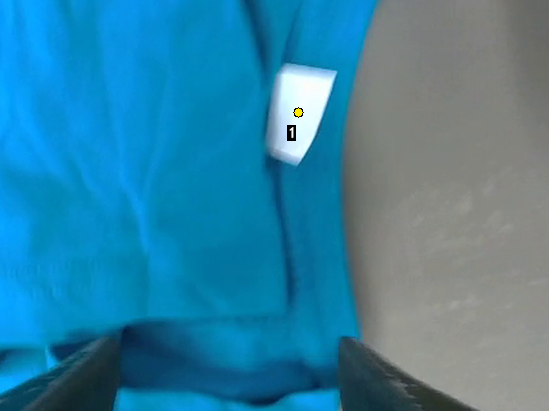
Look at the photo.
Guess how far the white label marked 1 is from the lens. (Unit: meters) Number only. 0.158
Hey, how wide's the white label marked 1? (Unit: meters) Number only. 0.017
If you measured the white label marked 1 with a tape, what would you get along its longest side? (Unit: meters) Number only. 0.029
